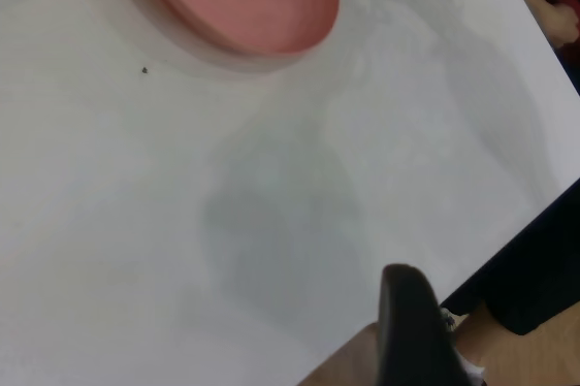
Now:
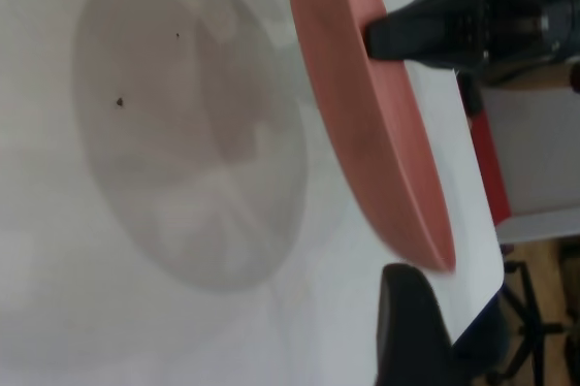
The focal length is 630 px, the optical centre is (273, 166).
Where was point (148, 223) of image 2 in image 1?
[189, 159]
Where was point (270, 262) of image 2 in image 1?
[307, 174]
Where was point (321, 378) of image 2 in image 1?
[377, 258]
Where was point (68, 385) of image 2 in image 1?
[148, 273]
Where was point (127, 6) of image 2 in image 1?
[140, 8]
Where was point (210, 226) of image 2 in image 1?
[243, 154]
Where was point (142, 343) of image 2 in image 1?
[201, 242]
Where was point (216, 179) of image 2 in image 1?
[242, 118]
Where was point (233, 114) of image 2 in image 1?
[249, 66]
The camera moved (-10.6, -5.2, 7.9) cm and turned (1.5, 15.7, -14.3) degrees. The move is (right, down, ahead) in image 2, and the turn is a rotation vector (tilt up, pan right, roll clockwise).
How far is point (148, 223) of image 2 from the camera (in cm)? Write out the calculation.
Same point in image 1: (189, 159)
Lens distortion: small
Corrected for the turn = (189, 159) rotated by (-1.5, -15.7, 14.3) degrees = (6, 131)
Parallax in x = 6 − 148 = -142 px
Pixels from centre = 6 − 273 = -267 px
Depth = (focal length × move right − pixels from centre × move ahead) ÷ parallax = (630 × (-10.6) − (-267) × 7.9) ÷ (-142) = (-6678 − (-2109.3)) ÷ (-142) = -4568.7 ÷ (-142) = 32.2 cm
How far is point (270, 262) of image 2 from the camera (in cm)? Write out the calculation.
Same point in image 1: (307, 174)
Lens distortion: small
Corrected for the turn = (307, 174) rotated by (-1.5, -15.7, 14.3) degrees = (129, 177)
Parallax in x = 129 − 270 = -141 px
Pixels from centre = 129 − 273 = -144 px
Depth = (focal length × move right − pixels from centre × move ahead) ÷ parallax = (630 × (-10.6) − (-144) × 7.9) ÷ (-141) = (-6678 − (-1137.6)) ÷ (-141) = -5540.4 ÷ (-141) = 39.3 cm
